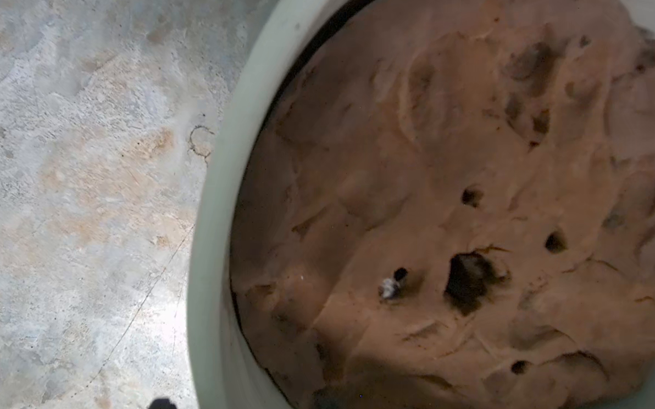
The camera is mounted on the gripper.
Prompt: Compare point (482, 22) with point (92, 100): which one is closer to the camera?
Response: That's point (482, 22).

Prompt: Which one is farther, camera-wise: point (479, 27) or point (475, 364)?
Response: Farther: point (475, 364)

Prompt: I'm trying to figure out how much farther back point (653, 203) is than point (468, 131). Any idea? No need to be exact.
Response: Depth difference is 24 mm.

Prompt: How far away from the viewer does the brown soil mound at (492, 213) sit? No need to be exact.
Response: About 132 mm from the camera.

Prompt: From the brown soil mound at (492, 213), how far is point (173, 374)? No need to be exact.
Response: They're about 226 mm apart.

Prompt: Estimate the distance from the camera to point (173, 374). No need to be exact.
Response: I'd say 246 mm.

